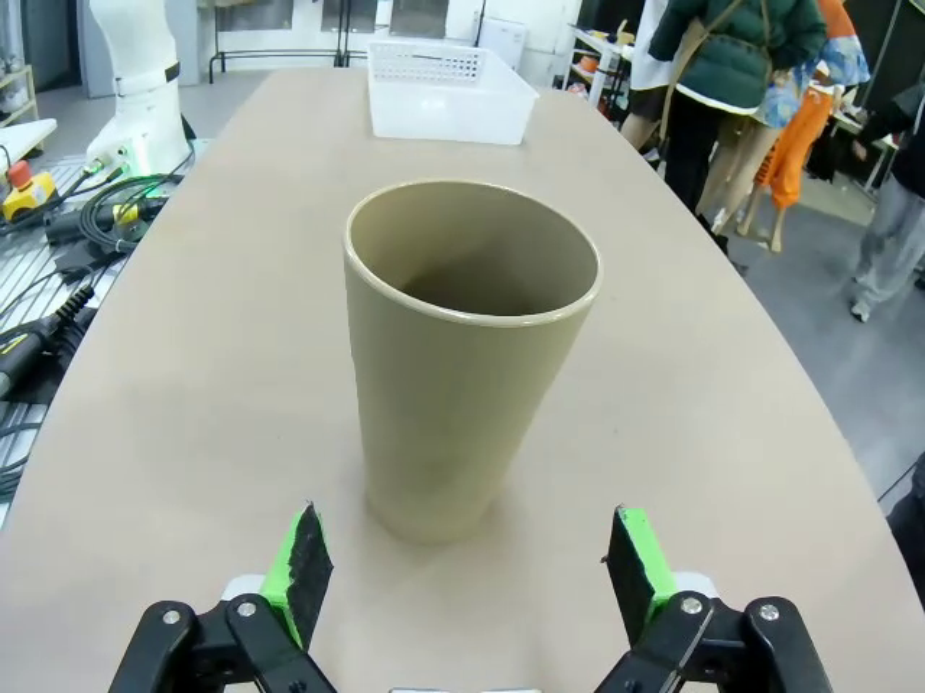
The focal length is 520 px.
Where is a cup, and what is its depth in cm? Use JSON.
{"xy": [470, 361], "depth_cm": 15.0}
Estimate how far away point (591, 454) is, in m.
0.311
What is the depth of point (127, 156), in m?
0.664
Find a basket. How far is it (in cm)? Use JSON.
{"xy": [442, 96], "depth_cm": 57.1}
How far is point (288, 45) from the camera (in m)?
3.286
